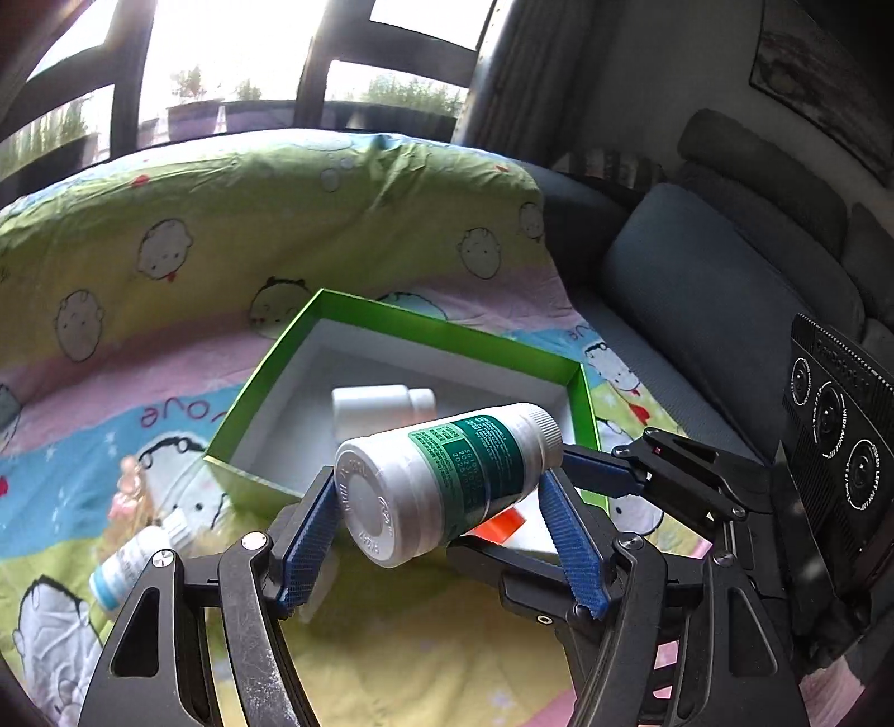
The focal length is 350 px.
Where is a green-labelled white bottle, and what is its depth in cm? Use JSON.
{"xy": [447, 480], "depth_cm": 9.7}
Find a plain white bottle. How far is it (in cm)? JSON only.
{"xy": [383, 405], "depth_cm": 27.6}
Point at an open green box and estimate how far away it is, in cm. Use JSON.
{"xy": [390, 321], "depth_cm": 32.7}
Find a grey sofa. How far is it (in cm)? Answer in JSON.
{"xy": [714, 279], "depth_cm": 52.6}
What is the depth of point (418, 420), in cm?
28.5
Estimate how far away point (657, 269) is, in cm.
60.9
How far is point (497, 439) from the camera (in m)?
0.113
